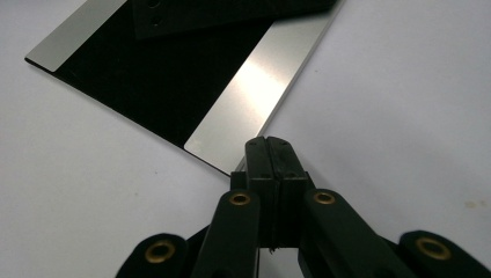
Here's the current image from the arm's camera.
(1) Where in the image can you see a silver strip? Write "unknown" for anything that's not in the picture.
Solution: (263, 92)
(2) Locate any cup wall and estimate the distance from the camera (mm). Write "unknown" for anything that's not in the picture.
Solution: unknown
